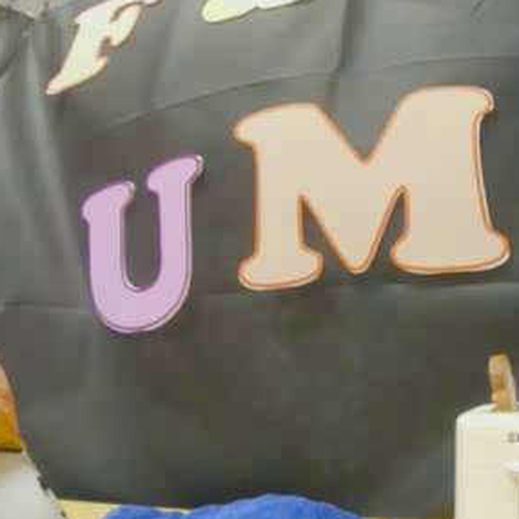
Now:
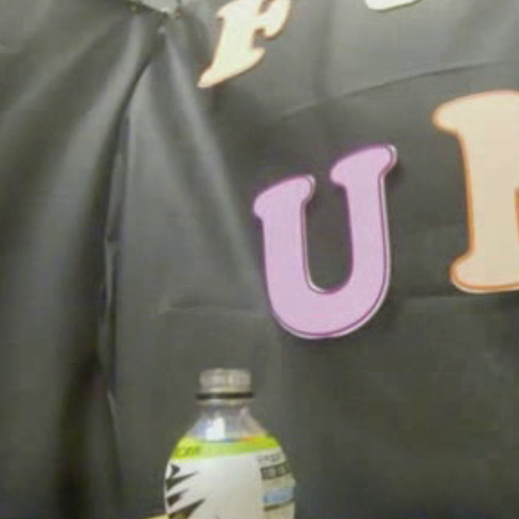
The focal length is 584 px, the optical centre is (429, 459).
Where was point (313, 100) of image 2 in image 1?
[139, 111]
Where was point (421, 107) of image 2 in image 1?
[227, 120]
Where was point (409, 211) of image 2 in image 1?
[209, 215]
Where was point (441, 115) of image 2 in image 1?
[241, 128]
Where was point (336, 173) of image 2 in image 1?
[151, 180]
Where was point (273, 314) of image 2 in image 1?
[94, 311]
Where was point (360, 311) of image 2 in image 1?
[166, 306]
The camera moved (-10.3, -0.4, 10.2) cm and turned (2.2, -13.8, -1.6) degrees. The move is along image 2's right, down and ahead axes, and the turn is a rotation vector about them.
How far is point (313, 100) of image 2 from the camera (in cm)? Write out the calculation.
Same point in image 1: (139, 111)
Lens distortion: too large to triangulate
Estimated depth ~ 80.9 cm
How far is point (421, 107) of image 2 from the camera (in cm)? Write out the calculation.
Same point in image 1: (227, 120)
Lens distortion: too large to triangulate
Estimated depth ~ 73.2 cm
